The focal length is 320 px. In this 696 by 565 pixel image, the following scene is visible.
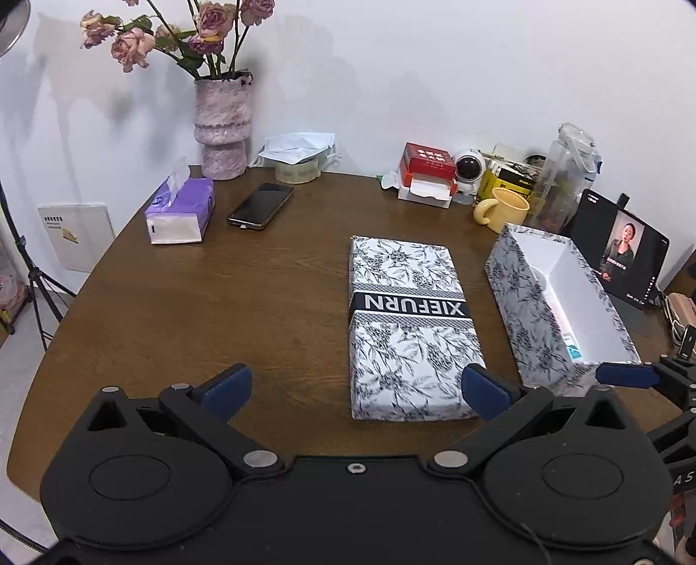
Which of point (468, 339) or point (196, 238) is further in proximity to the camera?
point (196, 238)

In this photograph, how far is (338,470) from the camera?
0.187ft

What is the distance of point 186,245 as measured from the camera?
473 millimetres

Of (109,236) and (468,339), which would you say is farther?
(109,236)

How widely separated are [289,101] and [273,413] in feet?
1.905

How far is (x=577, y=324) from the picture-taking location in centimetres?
41.4

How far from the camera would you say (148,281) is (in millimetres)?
407

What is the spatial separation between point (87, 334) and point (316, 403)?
1.053 ft

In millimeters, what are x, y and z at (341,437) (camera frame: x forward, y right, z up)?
(308, -15, -149)

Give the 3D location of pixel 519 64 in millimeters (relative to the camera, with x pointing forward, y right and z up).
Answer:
(514, 353, 488)

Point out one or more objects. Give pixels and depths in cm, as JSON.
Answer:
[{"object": "worktop", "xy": [183, 304], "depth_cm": 39.1}]

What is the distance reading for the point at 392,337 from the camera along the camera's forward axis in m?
0.364

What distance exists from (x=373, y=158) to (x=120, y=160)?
2.186 feet

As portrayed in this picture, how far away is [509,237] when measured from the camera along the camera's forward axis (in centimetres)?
46.0

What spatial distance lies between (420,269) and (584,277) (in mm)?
273

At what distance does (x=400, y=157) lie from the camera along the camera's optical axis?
0.681 metres

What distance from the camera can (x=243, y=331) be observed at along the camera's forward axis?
38.0cm
